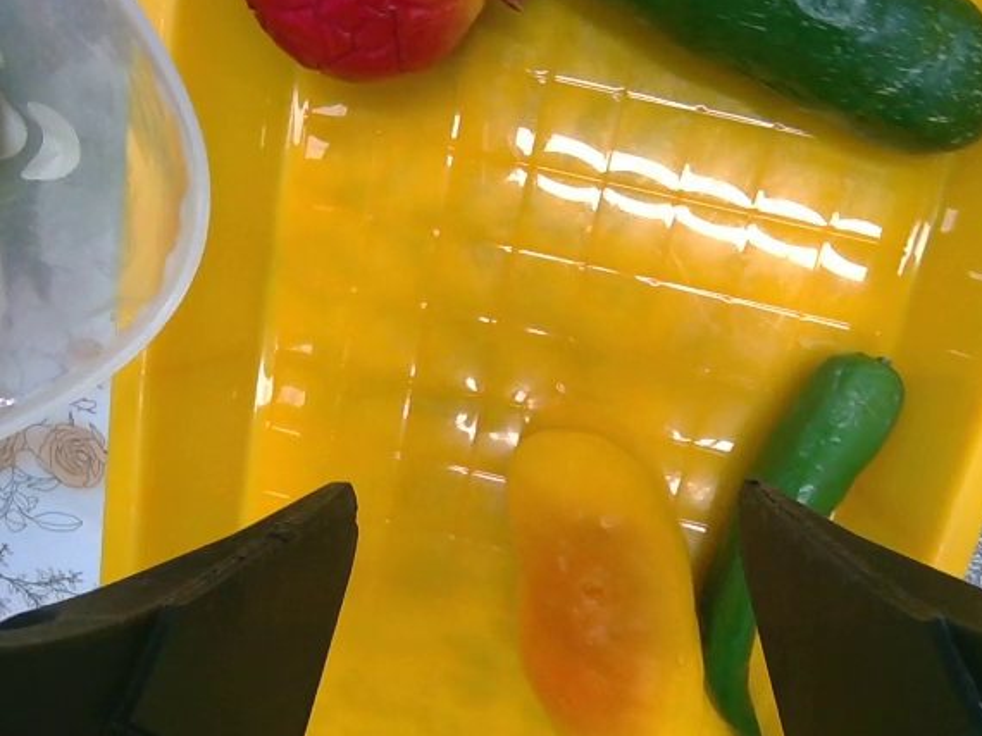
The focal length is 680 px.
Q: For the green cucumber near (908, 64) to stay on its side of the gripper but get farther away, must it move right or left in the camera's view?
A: right
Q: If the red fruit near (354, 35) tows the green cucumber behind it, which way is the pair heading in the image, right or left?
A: left
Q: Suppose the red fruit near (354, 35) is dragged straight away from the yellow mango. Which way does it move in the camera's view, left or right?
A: left
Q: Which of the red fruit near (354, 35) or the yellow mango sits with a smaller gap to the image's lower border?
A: the yellow mango
